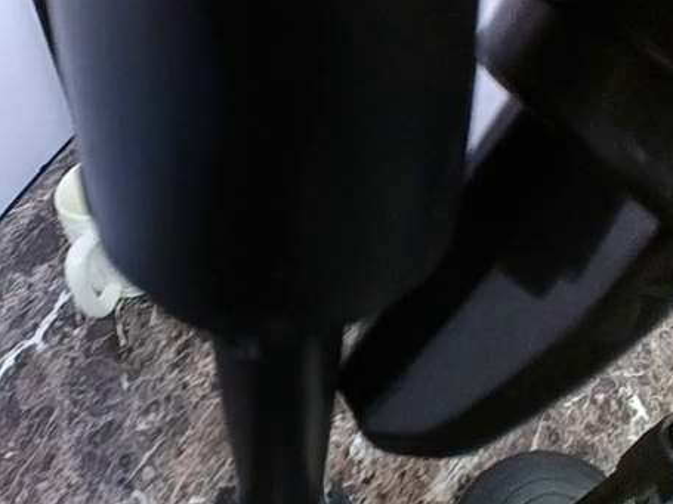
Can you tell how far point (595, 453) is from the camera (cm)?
27.5
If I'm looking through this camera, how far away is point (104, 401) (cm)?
31.4
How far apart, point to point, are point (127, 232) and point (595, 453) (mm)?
325
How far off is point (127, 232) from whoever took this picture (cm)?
3.7
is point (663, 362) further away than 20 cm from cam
Yes.
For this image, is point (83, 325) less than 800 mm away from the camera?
Yes.
